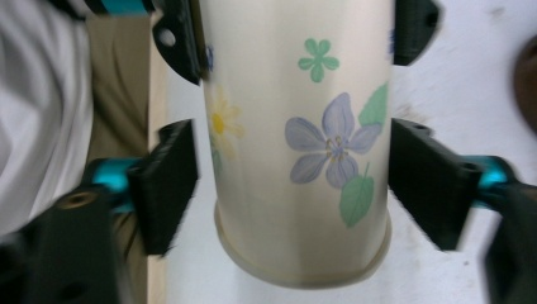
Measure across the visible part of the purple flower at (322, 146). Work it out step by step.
Physical span ≈ 2.5 cm
Opposite edges: (292, 181), (352, 114)
Span in the image = √((352 - 292)² + (181 - 114)²) = 90 px
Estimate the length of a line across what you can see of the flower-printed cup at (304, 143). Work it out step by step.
Physical span ≈ 5.7 cm
Opposite edges: (212, 143), (388, 143)
Span in the image = 388 - 212 = 176 px
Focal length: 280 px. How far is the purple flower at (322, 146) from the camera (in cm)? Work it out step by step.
Depth = focal length · physical span / span in the image = 280 · 2.5 / 90 = 7.8 cm
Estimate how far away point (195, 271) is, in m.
0.18
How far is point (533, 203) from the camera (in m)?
0.07
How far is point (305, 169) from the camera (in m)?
0.08
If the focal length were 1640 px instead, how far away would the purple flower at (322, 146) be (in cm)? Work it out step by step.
Depth = focal length · physical span / span in the image = 1640 · 2.5 / 90 = 45.6 cm
